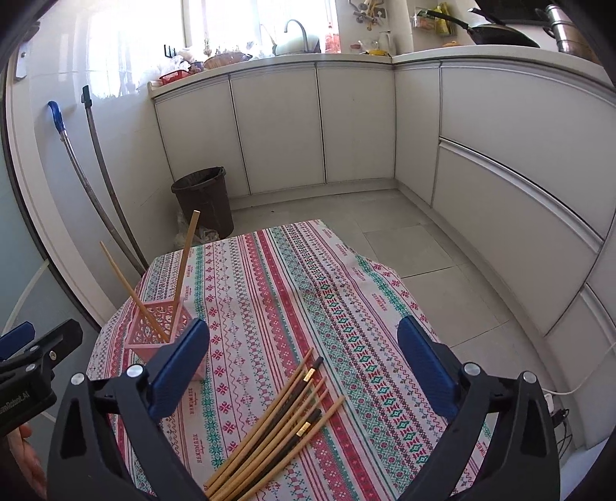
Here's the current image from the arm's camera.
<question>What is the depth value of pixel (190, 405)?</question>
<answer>About 24.3 cm</answer>
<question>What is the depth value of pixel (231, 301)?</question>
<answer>About 38.4 cm</answer>
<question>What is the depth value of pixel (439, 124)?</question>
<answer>About 70.8 cm</answer>
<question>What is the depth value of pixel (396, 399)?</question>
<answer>About 23.1 cm</answer>
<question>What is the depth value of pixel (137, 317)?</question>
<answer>About 24.7 cm</answer>
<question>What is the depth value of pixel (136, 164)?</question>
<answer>About 73.8 cm</answer>
